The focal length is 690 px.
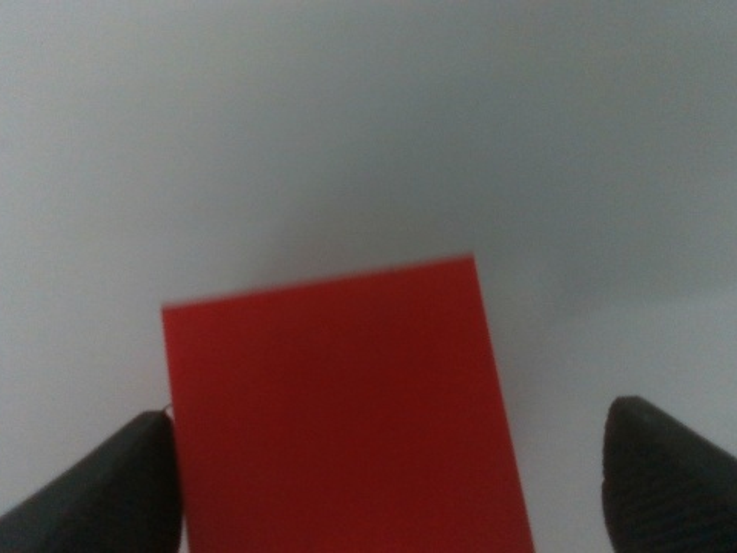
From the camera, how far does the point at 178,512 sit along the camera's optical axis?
115 millimetres

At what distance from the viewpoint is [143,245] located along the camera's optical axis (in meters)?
0.178

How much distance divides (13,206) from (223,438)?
0.332 feet

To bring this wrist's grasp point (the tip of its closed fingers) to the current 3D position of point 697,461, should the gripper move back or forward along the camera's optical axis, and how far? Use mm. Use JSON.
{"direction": "back", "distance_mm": 27}

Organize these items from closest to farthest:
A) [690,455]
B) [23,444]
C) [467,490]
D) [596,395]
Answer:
[690,455], [467,490], [23,444], [596,395]

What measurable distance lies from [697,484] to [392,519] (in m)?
0.047

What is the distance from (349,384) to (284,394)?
0.011 m

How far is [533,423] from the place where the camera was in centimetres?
18.8

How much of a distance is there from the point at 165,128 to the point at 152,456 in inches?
4.16

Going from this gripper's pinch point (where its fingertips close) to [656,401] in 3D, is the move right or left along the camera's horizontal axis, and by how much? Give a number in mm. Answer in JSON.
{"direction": "right", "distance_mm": 74}

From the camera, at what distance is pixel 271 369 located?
11.5 centimetres

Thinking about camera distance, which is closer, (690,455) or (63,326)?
(690,455)

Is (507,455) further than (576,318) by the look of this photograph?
No

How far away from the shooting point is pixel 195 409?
0.113 meters

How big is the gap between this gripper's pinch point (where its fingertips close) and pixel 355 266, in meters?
0.071

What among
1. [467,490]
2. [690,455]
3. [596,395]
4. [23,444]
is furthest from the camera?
[596,395]

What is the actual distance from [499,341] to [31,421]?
0.391 ft

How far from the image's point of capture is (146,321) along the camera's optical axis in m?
0.175

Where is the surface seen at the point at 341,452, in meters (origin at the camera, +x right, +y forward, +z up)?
(-0.004, 0.114, -0.029)

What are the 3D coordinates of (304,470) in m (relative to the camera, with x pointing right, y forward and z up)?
(-0.010, 0.113, -0.032)

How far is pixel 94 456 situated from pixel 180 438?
0.052 feet

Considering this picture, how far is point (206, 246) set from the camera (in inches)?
7.08

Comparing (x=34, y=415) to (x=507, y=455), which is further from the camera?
(x=34, y=415)

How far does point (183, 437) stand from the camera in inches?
4.42

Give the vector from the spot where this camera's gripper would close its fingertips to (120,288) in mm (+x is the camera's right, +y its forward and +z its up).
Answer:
(-67, 56, 28)

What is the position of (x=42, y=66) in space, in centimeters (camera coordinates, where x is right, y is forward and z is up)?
(-8.6, 18.5, 5.5)

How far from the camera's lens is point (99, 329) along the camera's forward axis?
173 mm
